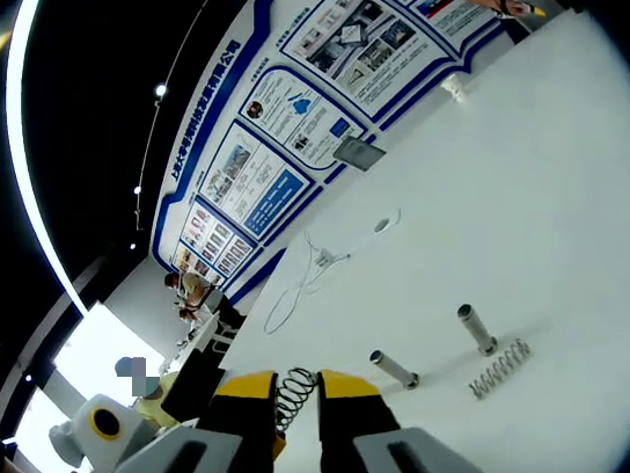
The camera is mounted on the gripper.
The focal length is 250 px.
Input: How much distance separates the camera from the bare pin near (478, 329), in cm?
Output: 13.2 centimetres
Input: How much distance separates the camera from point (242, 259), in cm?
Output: 343.5 centimetres
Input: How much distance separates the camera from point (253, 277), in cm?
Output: 362.9 centimetres
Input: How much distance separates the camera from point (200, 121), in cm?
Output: 228.8 centimetres
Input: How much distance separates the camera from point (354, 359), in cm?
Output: 27.0 centimetres
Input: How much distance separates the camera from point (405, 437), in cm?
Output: 5.9 centimetres
